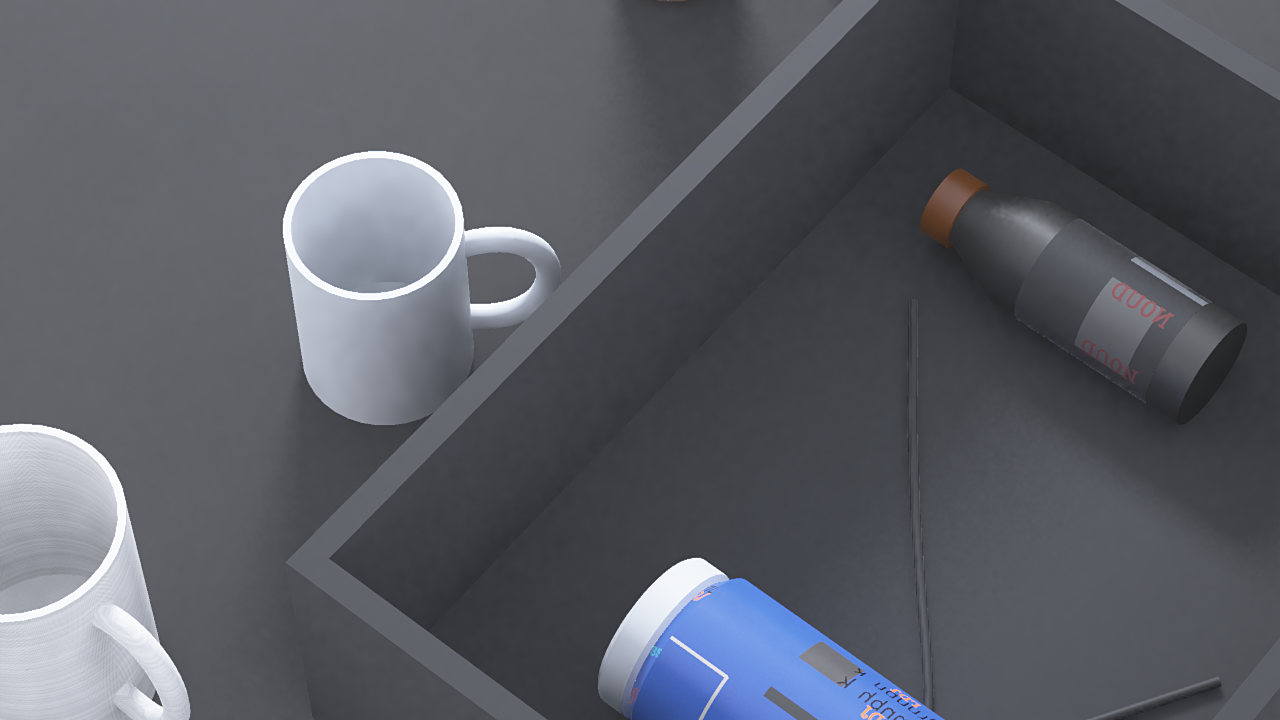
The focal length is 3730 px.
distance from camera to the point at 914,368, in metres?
1.49 meters

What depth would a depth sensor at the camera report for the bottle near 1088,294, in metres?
1.46 meters

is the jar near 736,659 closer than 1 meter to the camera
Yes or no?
no

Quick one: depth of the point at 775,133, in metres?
1.44 meters

